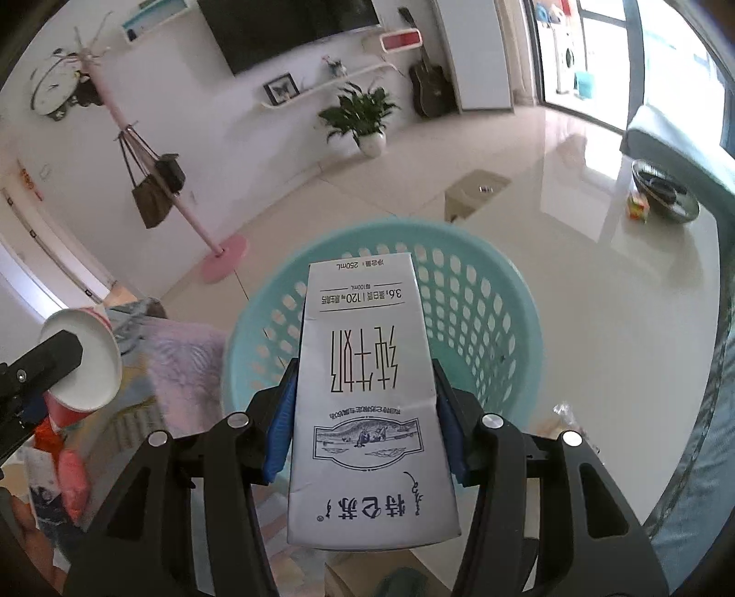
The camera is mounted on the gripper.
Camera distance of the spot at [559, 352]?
34.4 cm
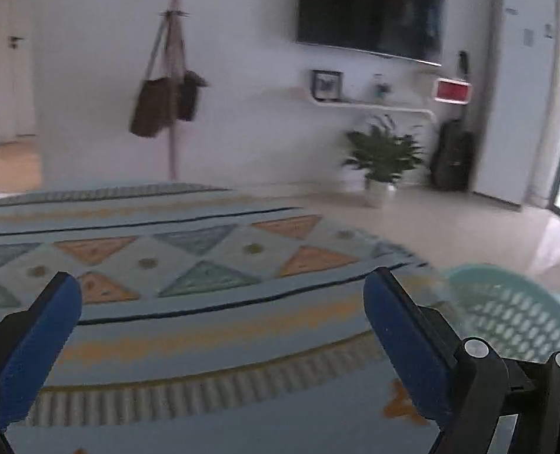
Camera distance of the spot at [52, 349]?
8.0 cm
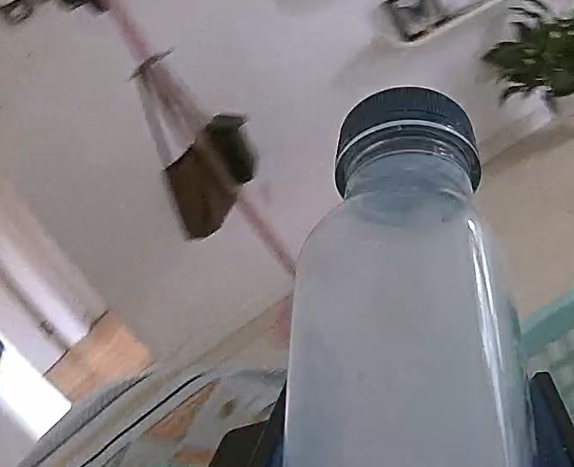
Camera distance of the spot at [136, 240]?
187.2 cm
